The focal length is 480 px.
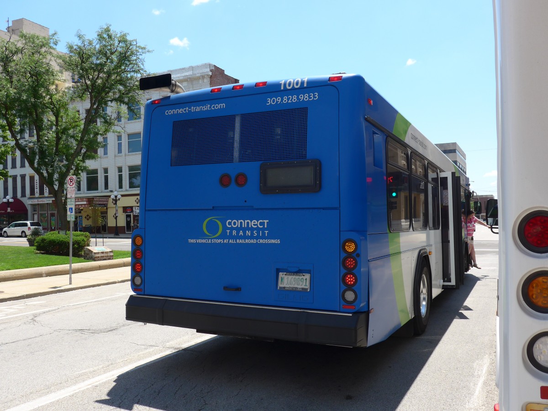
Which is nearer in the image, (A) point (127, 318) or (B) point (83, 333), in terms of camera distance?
(A) point (127, 318)

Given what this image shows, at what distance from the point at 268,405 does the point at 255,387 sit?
49cm

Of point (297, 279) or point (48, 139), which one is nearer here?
point (297, 279)

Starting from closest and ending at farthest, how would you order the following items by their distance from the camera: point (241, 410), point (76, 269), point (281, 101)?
point (241, 410), point (281, 101), point (76, 269)

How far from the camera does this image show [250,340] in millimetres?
6488

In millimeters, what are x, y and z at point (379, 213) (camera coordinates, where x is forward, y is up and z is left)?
(4859, -81, -1069)

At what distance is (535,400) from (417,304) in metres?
4.49

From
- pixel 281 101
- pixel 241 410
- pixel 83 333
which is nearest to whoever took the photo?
pixel 241 410

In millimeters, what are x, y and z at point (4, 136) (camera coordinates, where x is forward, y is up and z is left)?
(23562, 3386, 13263)

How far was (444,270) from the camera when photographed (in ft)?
29.5

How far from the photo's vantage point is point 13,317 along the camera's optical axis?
8.95 m

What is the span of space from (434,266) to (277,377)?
157 inches

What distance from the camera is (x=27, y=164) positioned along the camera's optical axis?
59.5 meters

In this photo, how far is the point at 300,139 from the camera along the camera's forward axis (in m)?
4.82

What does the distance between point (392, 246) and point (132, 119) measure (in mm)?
49471

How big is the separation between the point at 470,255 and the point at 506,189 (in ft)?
39.3

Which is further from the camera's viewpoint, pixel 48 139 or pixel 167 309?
pixel 48 139

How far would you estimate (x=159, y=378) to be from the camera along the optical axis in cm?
498

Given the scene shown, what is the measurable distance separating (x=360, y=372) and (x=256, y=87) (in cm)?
327

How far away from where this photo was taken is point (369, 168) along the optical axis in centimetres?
468

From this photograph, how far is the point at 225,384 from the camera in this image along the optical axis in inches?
189

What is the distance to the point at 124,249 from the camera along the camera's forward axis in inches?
1109

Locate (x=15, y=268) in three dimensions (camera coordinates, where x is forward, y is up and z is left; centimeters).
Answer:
(1477, -195, 798)
